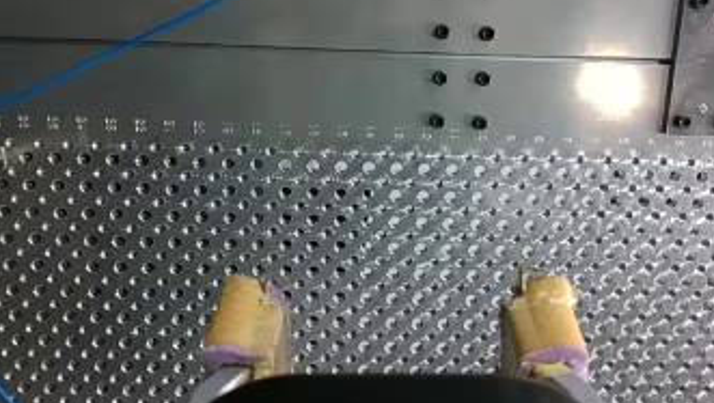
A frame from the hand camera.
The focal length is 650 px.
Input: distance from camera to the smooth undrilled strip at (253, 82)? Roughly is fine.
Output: 44 centimeters
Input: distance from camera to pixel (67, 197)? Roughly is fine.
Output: 46 centimeters
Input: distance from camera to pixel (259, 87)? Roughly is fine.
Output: 44 centimeters
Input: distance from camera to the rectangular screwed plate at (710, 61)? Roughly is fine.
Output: 43 centimeters
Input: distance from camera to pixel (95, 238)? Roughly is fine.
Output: 47 centimeters
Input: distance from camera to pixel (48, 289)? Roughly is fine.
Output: 48 centimeters
